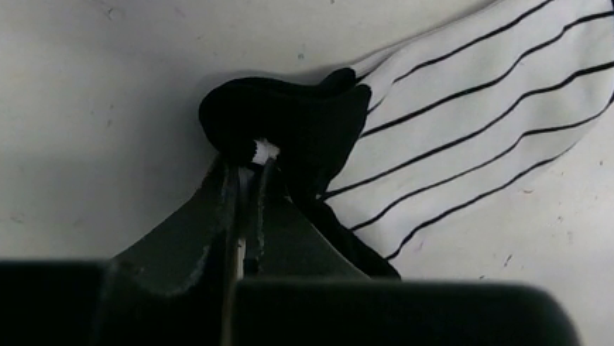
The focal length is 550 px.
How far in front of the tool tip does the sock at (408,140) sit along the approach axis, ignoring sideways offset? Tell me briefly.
2.7cm forward.
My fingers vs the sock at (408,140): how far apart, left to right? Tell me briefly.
Roughly 5.1cm right.
